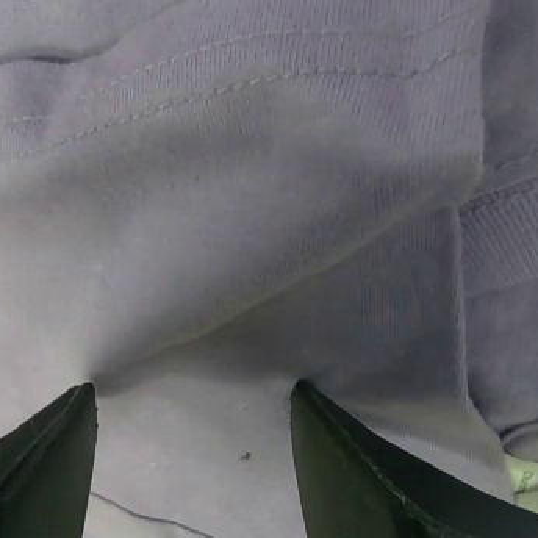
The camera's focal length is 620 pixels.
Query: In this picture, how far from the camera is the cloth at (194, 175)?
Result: 0.115 meters
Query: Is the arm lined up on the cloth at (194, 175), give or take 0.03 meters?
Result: nope
